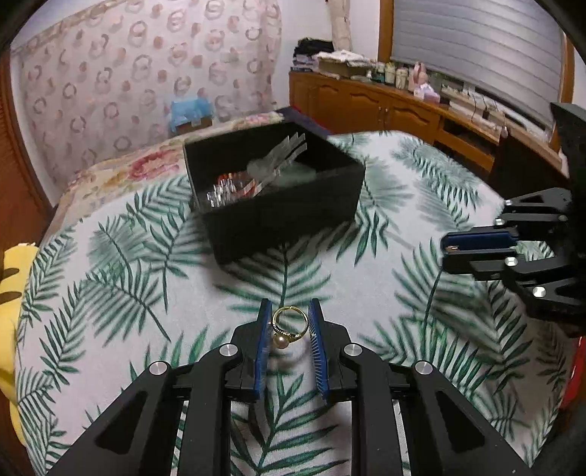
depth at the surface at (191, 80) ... 145.8 cm.
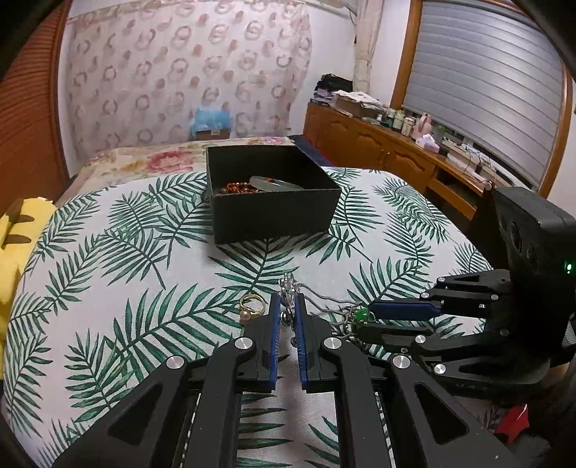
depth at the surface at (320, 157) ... 122.3 cm.
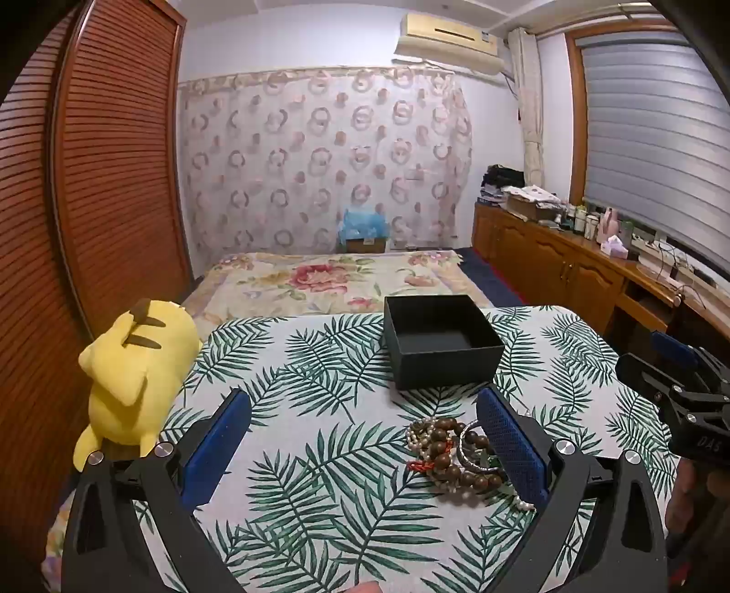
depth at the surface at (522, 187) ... 182.6 cm.
